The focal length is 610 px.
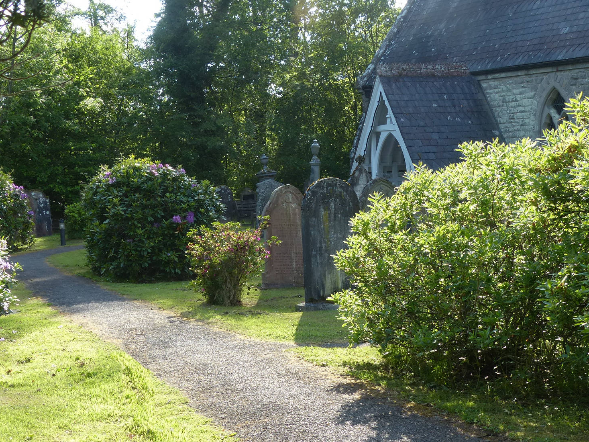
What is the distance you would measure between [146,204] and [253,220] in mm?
12338

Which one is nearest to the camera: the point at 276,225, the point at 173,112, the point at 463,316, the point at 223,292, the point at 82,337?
the point at 463,316

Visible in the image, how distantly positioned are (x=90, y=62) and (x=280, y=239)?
113ft

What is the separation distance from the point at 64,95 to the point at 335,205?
97.1 ft

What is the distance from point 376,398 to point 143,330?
14.7ft

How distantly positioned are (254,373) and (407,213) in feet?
7.76

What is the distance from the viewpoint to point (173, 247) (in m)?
15.5

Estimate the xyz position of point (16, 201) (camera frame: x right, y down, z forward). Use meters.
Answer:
(-9.92, -0.68, 21.90)

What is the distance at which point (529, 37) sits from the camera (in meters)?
19.1

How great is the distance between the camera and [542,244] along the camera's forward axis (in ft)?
18.1

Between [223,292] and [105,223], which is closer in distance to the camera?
[223,292]

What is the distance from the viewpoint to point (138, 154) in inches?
1537

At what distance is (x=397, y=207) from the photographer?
671 cm

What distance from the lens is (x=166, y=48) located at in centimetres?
3573

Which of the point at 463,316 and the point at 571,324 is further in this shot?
the point at 463,316

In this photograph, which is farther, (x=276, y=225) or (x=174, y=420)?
(x=276, y=225)

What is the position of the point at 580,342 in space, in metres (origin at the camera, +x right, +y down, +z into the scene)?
(2.45, 1.04, 5.25)

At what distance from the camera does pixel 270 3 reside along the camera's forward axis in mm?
38877

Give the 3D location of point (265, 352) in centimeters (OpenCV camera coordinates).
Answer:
(-35, 160, 747)

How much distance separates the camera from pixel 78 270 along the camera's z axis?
17.2 m

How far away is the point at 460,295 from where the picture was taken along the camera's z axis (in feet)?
18.8

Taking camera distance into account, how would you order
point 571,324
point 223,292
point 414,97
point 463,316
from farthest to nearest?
point 414,97, point 223,292, point 463,316, point 571,324

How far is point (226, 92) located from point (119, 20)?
23.3m
